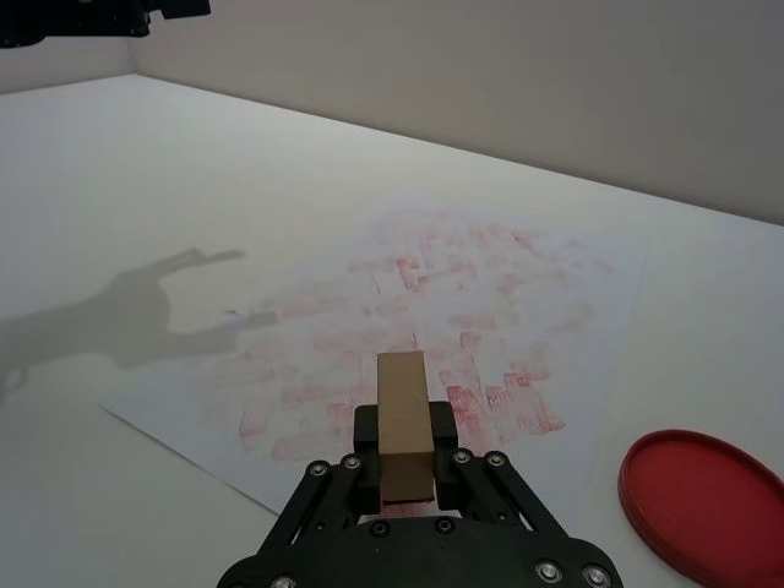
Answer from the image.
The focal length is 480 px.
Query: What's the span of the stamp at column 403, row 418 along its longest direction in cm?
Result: about 5.0 cm
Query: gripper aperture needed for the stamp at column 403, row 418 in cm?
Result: about 1.7 cm
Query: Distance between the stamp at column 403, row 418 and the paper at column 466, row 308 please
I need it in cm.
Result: about 14.0 cm
